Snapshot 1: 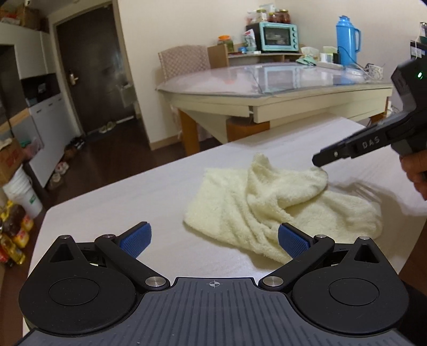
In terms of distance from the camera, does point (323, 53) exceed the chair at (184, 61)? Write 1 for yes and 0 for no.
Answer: 0
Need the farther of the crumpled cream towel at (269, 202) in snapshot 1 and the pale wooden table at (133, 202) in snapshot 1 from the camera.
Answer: The pale wooden table is farther.
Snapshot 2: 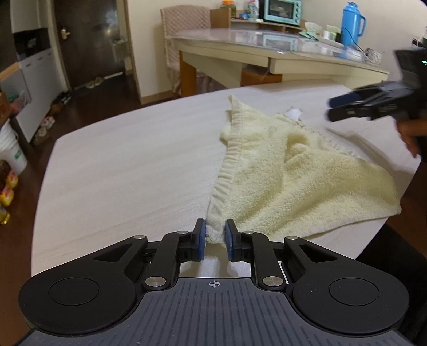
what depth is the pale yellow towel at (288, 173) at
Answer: The camera is 21.0 cm from the pale yellow towel at (288, 173).
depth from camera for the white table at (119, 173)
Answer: Maybe 23.5 cm.
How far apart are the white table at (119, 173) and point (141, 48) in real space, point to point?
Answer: Approximately 174.3 cm.
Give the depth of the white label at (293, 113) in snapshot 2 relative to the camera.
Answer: About 32.5 cm from the camera.
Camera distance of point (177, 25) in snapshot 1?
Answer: Estimated at 139.6 cm.
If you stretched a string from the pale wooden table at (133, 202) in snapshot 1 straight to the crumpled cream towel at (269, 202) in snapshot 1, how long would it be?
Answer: Approximately 22.1 cm.
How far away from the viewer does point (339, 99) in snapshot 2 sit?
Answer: It's about 24.1 cm away.
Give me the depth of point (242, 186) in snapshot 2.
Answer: Close to 19.7 cm.
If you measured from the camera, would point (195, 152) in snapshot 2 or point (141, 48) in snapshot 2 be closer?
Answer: That would be point (195, 152) in snapshot 2.
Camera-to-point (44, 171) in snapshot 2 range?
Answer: Point (44, 171) in snapshot 2 sits about 117.8 cm away.
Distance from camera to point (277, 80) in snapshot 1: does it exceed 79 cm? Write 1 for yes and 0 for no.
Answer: 0
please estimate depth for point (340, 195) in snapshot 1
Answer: Estimated at 25.2 cm.
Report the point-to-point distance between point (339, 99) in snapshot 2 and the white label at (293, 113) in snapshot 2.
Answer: roughly 9.6 cm
